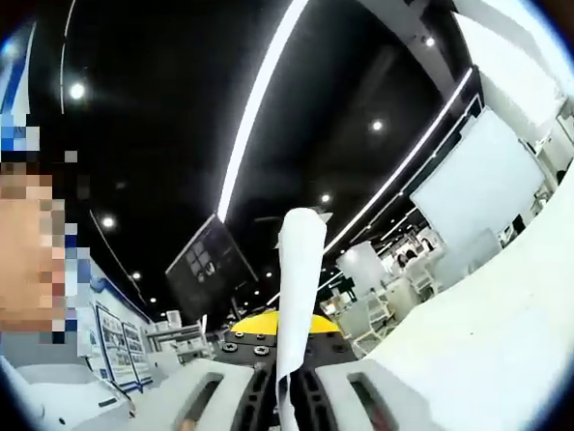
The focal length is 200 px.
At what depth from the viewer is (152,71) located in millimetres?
1235

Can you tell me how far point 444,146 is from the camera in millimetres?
4132

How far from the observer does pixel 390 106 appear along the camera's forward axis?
2.643 m

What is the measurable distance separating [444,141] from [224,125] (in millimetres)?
5252

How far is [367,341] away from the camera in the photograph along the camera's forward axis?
1.881 meters

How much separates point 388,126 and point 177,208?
367.2cm

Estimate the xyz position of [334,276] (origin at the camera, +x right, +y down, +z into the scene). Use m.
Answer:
(1.253, 1.600, 5.033)

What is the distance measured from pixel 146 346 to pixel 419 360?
4.946 meters

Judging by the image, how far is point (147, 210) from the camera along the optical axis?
2.415m

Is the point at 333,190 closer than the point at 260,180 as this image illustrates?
No

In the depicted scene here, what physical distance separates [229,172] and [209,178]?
0.649 metres

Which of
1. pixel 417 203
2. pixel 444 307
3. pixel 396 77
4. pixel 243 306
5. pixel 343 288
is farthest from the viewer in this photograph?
pixel 243 306

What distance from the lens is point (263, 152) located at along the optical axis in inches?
101.31

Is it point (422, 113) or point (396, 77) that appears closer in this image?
point (396, 77)

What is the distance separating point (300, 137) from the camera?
2612 millimetres

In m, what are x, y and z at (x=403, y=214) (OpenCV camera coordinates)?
(3.232, -0.056, 4.978)

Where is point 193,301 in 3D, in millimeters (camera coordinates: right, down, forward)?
(-510, 472, 954)

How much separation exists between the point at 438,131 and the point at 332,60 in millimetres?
3694

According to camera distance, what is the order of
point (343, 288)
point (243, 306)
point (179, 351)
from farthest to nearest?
point (243, 306)
point (343, 288)
point (179, 351)

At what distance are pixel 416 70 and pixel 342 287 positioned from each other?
5.038m

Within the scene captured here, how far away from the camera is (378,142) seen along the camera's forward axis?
3.179m

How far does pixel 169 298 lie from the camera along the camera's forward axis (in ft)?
14.170

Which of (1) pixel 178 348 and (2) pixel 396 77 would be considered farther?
(1) pixel 178 348
